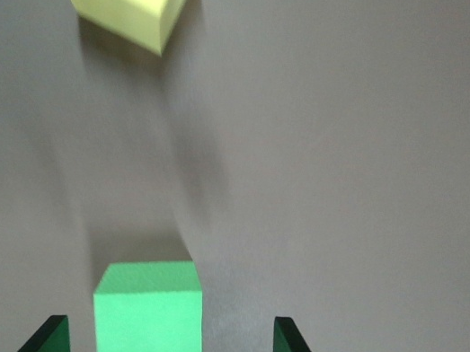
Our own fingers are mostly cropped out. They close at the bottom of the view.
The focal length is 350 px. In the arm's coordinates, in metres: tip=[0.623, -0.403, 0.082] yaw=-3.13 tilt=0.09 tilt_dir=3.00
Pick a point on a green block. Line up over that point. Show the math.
Green block: pixel (147, 302)
Where the gripper would land: (170, 318)
Offset right in the picture ≈ -0.012 m
Offset up in the picture ≈ 0.009 m
Picture right, in the arm's axes = (cos(yaw), sin(yaw)) = (cos(-3.13), sin(-3.13)) = (-1.000, -0.012)
Picture up, in the arm's axes = (-sin(yaw), cos(yaw)) = (0.012, -1.000)
Move = offset right × picture right + offset up × picture up = -0.012 × (-1.000, -0.012) + 0.009 × (0.012, -1.000) = (0.012, -0.009) m
Goal = tip + move = (0.623, -0.403) + (0.012, -0.009) = (0.635, -0.412) m
Distance to move = √(0.012² + (-0.009)²) = 0.015 m
Lined up before the move (within 0.02 m)? 0.015 < 0.02, so yes
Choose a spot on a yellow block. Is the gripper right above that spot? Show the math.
Yellow block: pixel (141, 14)
Where the gripper would land: (170, 318)
Offset right in the picture ≈ -0.011 m
Offset up in the picture ≈ 0.161 m
Picture right, in the arm's axes = (cos(yaw), sin(yaw)) = (cos(-3.13), sin(-3.13)) = (-1.000, -0.012)
Picture up, in the arm's axes = (-sin(yaw), cos(yaw)) = (0.012, -1.000)
Move = offset right × picture right + offset up × picture up = -0.011 × (-1.000, -0.012) + 0.161 × (0.012, -1.000) = (0.013, -0.161) m
Goal = tip + move = (0.623, -0.403) + (0.013, -0.161) = (0.636, -0.564) m
Distance to move = √(0.013² + (-0.161)²) = 0.162 m
Lined up (within 0.02 m)? 0.162 ≥ 0.02, so no
